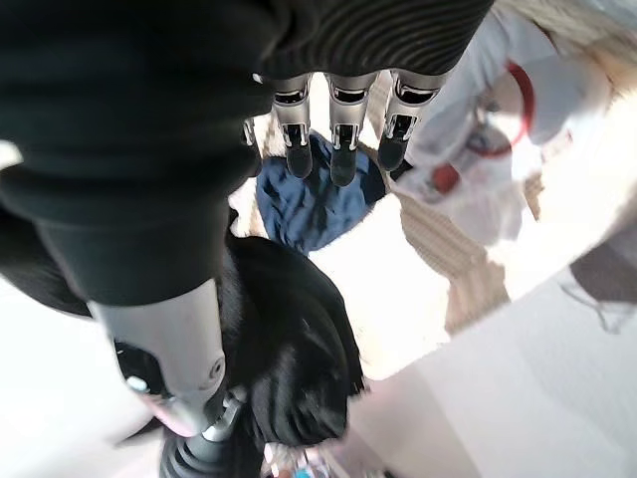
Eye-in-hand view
What's the depth to pixel 356,35? No need to be exact.
=> 0.07 metres
When you look at this picture and think about how far things are from the camera, which would you say is nearer, pixel 215,119 or pixel 556,400?
=> Pixel 215,119
Camera-to-pixel 194,228 range? No need to be exact.
=> 0.07 metres
Give me the depth of pixel 471,19. No need to be exact.
=> 0.07 metres
How do pixel 334,36 and pixel 422,261 compare, which is closer to the camera?
=> Pixel 334,36
So how far is pixel 215,119 from pixel 422,261? No need to be exact.
=> 0.40 metres
I need the actual distance from pixel 334,36 to pixel 556,400, not the on-screen one. No need to be exact.
=> 0.92 metres
